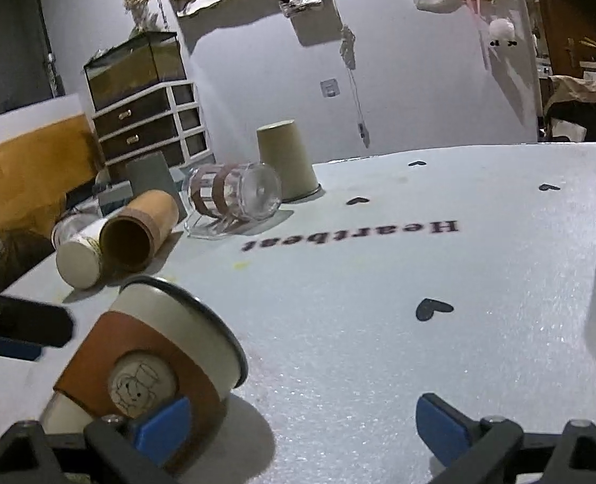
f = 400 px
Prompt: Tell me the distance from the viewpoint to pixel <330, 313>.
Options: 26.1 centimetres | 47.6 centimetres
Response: 26.1 centimetres

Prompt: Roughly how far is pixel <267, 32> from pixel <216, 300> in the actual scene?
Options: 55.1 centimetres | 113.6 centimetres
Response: 113.6 centimetres

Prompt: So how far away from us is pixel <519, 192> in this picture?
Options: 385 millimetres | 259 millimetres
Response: 385 millimetres

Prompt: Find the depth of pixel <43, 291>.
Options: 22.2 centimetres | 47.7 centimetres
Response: 47.7 centimetres

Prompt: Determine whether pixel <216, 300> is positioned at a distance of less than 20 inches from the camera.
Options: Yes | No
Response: Yes

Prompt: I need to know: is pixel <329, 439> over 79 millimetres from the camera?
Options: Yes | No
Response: Yes

